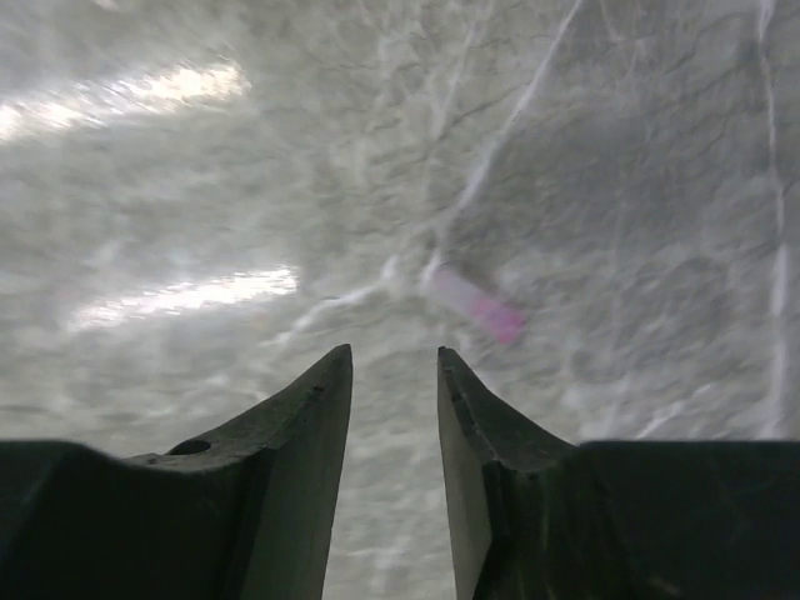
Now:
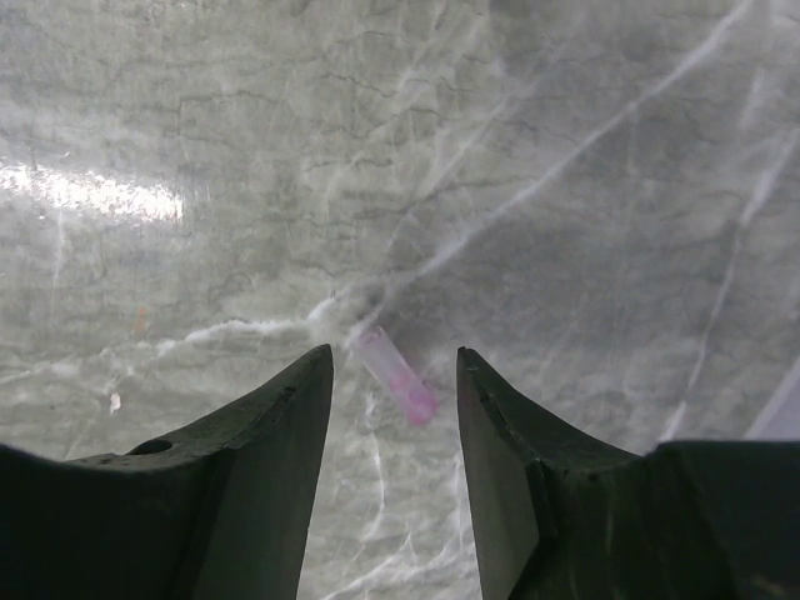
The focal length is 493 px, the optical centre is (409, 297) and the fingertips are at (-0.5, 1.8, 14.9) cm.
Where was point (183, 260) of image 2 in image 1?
[272, 262]
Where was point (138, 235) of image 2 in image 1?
[233, 255]
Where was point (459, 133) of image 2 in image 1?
[444, 72]
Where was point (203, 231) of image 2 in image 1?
[277, 234]
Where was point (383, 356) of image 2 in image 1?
[457, 292]
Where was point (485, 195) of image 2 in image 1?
[489, 116]
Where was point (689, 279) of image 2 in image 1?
[726, 118]
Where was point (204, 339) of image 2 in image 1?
[309, 324]
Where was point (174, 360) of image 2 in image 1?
[293, 349]
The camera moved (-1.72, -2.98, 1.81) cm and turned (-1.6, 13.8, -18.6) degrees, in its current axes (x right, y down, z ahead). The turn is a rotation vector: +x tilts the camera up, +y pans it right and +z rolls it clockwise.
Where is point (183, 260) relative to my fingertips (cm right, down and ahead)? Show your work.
In image 1: (272, 262)
Lens distortion: small
With the camera's turn undone = (272, 262) rotated by (1.6, -13.8, 18.6) degrees = (157, 177)
Shift in y = 177 − 260 = -83 px
Pixels from centre = 177 − 297 = -120 px
Depth = (focal length × move down − pixels from centre × move ahead) / shift = (493 × (-2.98) − (-120) × 1.81) / (-83) = (-1469.14 − (-217.2)) / (-83) = -1251.94 / (-83) = 15.1 cm
Right of the camera = (x − centre x) × depth / focal length = (183 − 409) × 15.1 / 493 = -6.9 cm
Down from the camera = (y − centre y) × depth / focal length = (260 − 297) × 15.1 / 493 = -1.1 cm
From the fingertips = (right, down, depth) − fingertips = (-6.9, -1.1, 15.1) − (-0.5, 1.8, 14.9) = (-6.4, -2.9, 0.2) cm
Between the fingers? no
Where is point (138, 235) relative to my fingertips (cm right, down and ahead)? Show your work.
In image 1: (233, 255)
Lens distortion: small
With the camera's turn undone = (233, 255) rotated by (1.6, -13.8, 18.6) degrees = (114, 154)
Shift in y = 154 − 235 = -81 px
Pixels from centre = 154 − 297 = -143 px
Depth = (focal length × move down − pixels from centre × move ahead) / shift = (493 × (-2.98) − (-143) × 1.81) / (-81) = (-1469.14 − (-258.83)) / (-81) = -1210.31 / (-81) = 14.9 cm
Right of the camera = (x − centre x) × depth / focal length = (138 − 409) × 14.9 / 493 = -8.2 cm
Down from the camera = (y − centre y) × depth / focal length = (235 − 297) × 14.9 / 493 = -1.9 cm
From the fingertips = (right, down, depth) − fingertips = (-8.2, -1.9, 14.9) − (-0.5, 1.8, 14.9) = (-7.7, -3.7, 0.0) cm
Between the fingers? no
